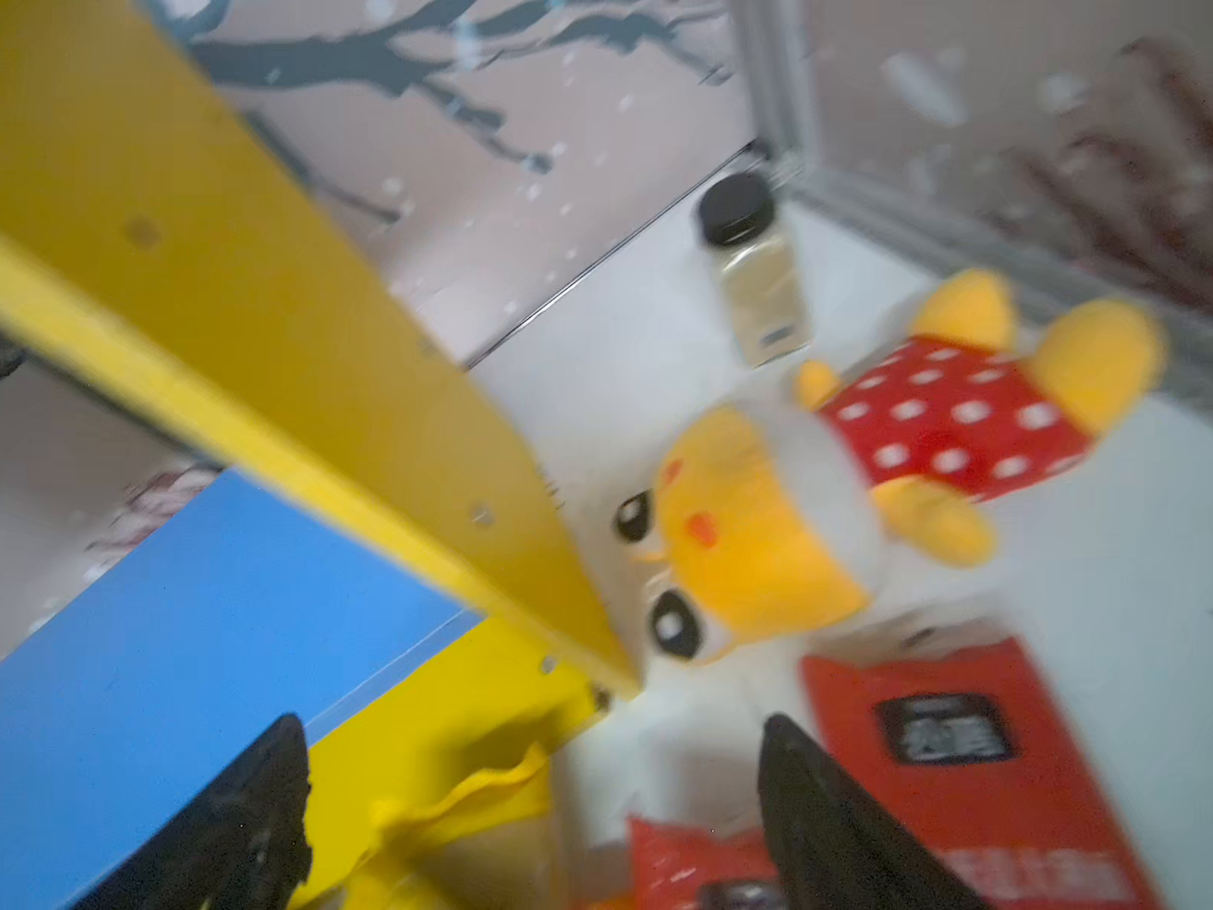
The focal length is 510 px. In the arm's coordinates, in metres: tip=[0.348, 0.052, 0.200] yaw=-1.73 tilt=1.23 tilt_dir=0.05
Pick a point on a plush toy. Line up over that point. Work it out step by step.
Plush toy: pixel (763, 543)
Spot straight below the gripper: (757, 832)
Offset right in the image ≈ 0.043 m
Offset up in the image ≈ 0.081 m
Image right, in the arm's axes = (cos(yaw), sin(yaw)) = (cos(-1.73), sin(-1.73)) = (-0.159, -0.987)
Image up, in the arm's axes = (-sin(yaw), cos(yaw)) = (0.987, -0.159)
Move = offset right * image right + offset up * image up = 0.043 * (-0.159, -0.987) + 0.081 * (0.987, -0.159) = (0.073, -0.055) m
Target = tip + move = (0.348, 0.052) + (0.073, -0.055) = (0.421, -0.003) m
Distance to move = sqrt(0.073^2 + (-0.055)^2) = 0.091 m
Already lined up (within 0.02 m)? 0.091 >= 0.02, so no
